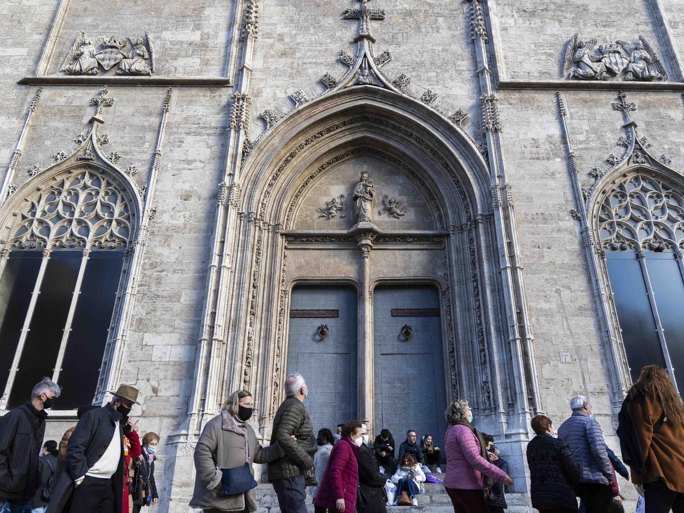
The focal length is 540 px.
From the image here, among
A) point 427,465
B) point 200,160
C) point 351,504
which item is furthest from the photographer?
point 200,160

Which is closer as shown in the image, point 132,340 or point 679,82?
point 132,340

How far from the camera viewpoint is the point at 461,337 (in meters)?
11.6

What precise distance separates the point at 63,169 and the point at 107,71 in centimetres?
305

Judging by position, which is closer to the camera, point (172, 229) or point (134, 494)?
point (134, 494)

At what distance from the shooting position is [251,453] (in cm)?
507

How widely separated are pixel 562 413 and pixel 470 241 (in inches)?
165

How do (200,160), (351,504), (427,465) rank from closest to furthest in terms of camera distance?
(351,504) → (427,465) → (200,160)

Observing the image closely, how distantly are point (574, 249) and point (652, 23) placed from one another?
25.5 feet

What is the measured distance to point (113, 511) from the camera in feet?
14.7

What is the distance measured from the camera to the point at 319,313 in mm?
12616

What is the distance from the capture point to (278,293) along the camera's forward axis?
40.3 ft

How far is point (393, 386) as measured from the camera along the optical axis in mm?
11854

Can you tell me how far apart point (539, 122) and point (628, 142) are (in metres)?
2.14

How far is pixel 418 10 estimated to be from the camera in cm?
1470

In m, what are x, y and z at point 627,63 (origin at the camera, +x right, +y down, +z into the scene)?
(7.41, -5.01, 13.80)

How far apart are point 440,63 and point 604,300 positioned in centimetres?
715

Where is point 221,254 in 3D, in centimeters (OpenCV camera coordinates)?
(-250, -5, 1132)

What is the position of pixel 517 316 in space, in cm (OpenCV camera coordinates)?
(351, 121, 1069)

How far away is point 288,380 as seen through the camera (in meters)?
5.24

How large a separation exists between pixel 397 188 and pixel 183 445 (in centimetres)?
782

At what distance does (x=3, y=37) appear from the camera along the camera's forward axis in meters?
14.5
